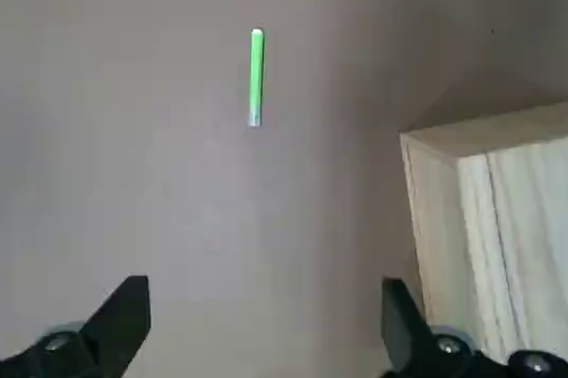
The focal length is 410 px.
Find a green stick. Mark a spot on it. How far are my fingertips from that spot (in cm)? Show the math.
Where the fingertips would meet: at (267, 285), depth ~ 15.6 cm
Green stick: at (256, 36), depth ~ 55.4 cm
Ahead = object depth - fingertip depth = 55.4 - 15.6 = 39.8 cm
Right of the fingertips ~ -3.6 cm
Down from the fingertips ~ -20.9 cm
Distance = sqrt(ahead**2 + right**2 + down**2) = sqrt(39.8**2 + (-3.6)**2 + (-20.9)**2) = 45.1 cm
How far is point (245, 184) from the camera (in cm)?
58.9
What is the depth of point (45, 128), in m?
0.580
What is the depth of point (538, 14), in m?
0.543
